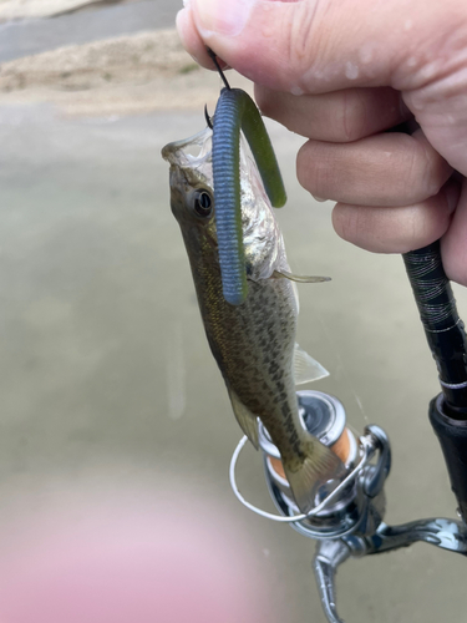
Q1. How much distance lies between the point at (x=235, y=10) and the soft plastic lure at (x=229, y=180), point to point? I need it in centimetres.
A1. 4.1

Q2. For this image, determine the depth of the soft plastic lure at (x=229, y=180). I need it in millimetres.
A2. 163

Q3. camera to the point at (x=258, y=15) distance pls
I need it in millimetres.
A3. 163

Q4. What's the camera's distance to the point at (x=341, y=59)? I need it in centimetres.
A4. 16.4

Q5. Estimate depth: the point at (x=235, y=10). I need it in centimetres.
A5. 16.1

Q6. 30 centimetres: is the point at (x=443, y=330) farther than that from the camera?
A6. No

